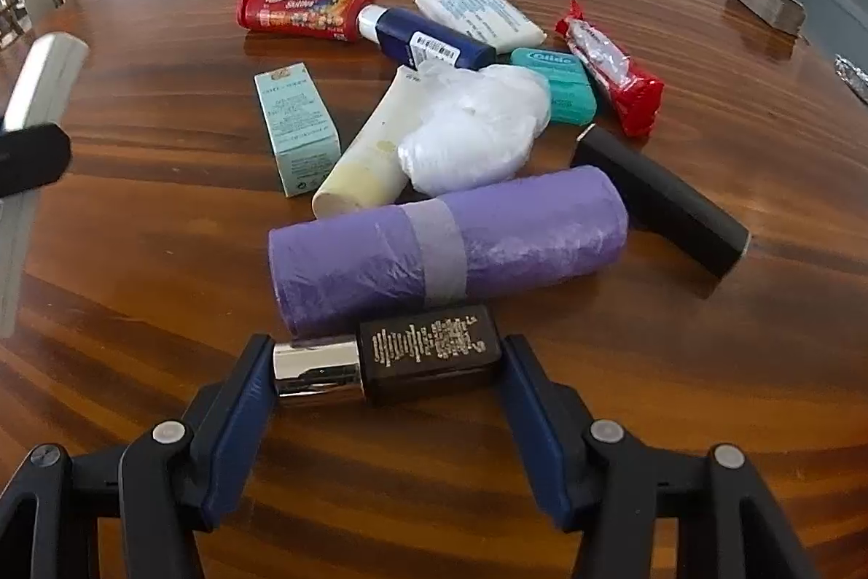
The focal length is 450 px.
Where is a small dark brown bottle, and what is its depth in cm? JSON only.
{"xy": [432, 351], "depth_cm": 10.9}
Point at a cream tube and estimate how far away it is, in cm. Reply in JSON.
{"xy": [370, 154], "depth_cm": 15.3}
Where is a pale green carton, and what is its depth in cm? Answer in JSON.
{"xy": [297, 125], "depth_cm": 16.6}
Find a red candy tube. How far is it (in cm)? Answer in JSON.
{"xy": [308, 12], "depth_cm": 24.5}
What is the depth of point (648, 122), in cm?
18.6
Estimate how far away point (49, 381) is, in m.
0.123
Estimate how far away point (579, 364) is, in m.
0.125
